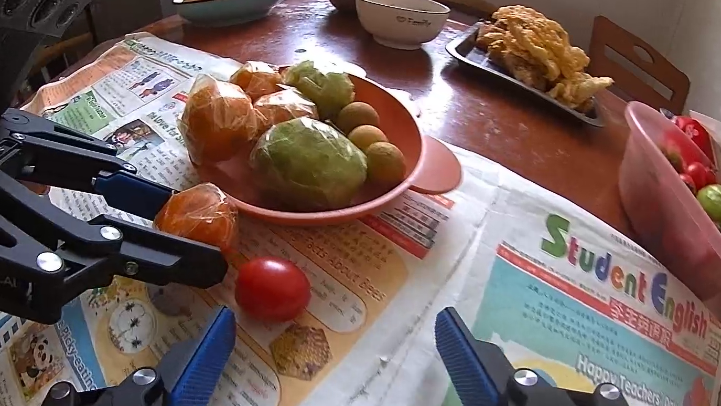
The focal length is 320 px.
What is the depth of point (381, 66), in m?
0.30
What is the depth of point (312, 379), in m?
0.12
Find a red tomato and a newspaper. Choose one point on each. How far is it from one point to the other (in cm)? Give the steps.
Red tomato: pixel (270, 289), depth ≈ 11.7 cm
Newspaper: pixel (378, 272), depth ≈ 14.9 cm
Gap across the image ≈ 4.4 cm
Depth gap = 14.9 − 11.7 = 3.2 cm
Distance = √(gap across the image² + depth gap²) = √(4.4² + 3.2²) = 5.4 cm
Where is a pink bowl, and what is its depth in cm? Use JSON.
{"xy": [433, 170], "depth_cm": 15.7}
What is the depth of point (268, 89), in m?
0.19
